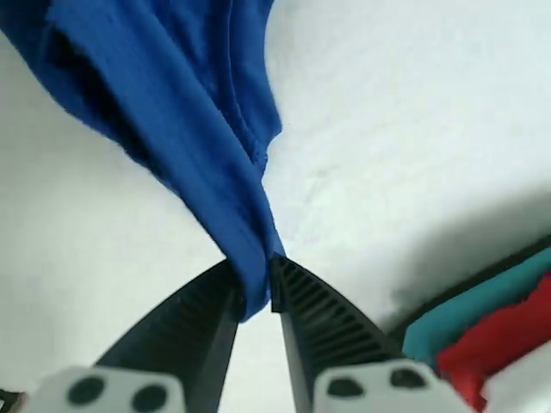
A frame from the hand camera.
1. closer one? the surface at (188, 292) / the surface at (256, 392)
the surface at (188, 292)
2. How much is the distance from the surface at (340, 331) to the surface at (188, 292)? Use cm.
4.5 centimeters
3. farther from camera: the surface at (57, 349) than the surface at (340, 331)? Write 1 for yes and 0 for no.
1
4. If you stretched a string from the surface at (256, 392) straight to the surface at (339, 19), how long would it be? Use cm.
21.0 centimeters
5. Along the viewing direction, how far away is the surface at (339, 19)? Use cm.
18.3 centimeters
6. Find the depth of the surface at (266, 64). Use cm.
18.1 centimeters
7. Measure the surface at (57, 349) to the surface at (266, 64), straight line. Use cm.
18.3 centimeters
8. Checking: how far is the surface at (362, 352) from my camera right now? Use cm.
8.8 centimeters
